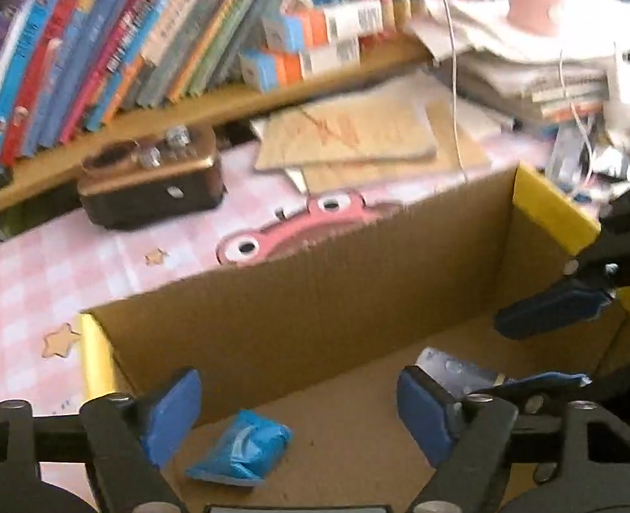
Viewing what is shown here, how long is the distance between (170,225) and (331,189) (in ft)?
0.500

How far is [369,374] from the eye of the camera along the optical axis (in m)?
0.293

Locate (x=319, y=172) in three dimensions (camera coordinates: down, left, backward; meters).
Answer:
(-0.082, -0.005, -0.462)

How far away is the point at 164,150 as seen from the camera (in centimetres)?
42.5

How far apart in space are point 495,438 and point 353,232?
151 millimetres

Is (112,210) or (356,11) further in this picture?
(356,11)

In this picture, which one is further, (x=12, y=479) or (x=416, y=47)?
(x=416, y=47)

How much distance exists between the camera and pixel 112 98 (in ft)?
1.676

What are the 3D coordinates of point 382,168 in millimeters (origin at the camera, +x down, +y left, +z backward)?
(-85, -66, -458)

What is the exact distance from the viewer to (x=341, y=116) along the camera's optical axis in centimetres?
53.7

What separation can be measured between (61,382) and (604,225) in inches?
13.64

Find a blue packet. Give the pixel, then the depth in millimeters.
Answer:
(241,448), 233 millimeters

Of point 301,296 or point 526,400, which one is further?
point 301,296

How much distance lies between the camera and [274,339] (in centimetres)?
24.6

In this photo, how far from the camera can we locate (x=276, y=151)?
1.630 ft

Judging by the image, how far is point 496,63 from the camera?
0.480m

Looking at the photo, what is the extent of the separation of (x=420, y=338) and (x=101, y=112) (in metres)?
0.445

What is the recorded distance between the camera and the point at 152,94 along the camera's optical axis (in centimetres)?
53.6

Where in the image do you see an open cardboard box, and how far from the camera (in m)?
[314, 284], 0.233 m

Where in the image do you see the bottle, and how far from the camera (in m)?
[455, 368], 0.253 m
